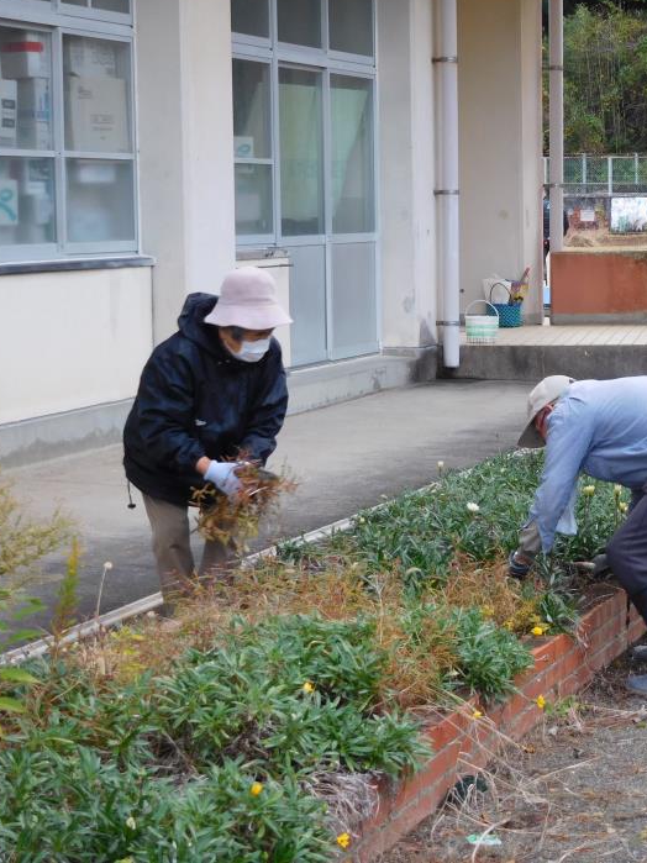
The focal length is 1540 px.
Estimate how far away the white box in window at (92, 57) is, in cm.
1028.9
